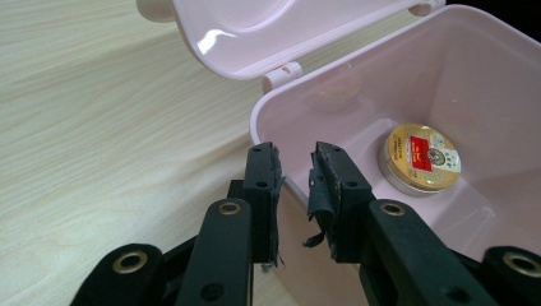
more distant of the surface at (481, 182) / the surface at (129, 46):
surface at (129, 46)
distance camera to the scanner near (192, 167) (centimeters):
no scanner in view
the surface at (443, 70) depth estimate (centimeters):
24.2
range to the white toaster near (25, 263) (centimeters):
not in view
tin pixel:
(421, 157)
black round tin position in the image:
not in view
